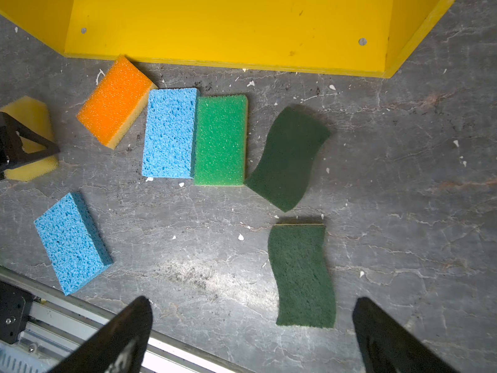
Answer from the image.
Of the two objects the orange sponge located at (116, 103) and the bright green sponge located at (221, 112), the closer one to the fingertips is the bright green sponge.
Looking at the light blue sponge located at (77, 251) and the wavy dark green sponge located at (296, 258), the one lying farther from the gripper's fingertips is the light blue sponge.
